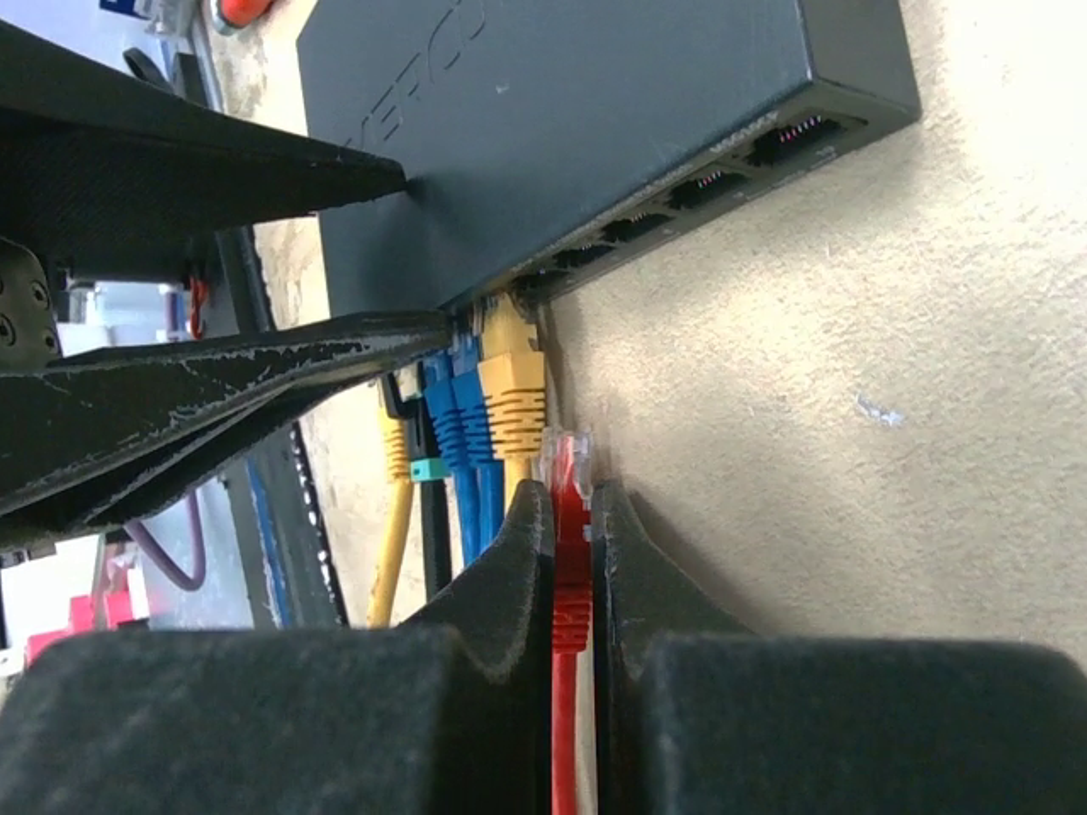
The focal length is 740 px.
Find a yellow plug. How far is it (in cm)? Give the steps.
Pixel: (513, 369)
Edges: (486, 400), (544, 400)
Size in pixels = 544 − 486 = 58 px
Physical size ≈ 1.2 cm
Distance from the camera = focal length × physical size ÷ size in pixels = 740 × 1.2 ÷ 58 = 15.3 cm
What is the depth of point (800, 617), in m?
0.12
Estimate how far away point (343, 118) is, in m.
0.19
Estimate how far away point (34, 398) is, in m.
0.10
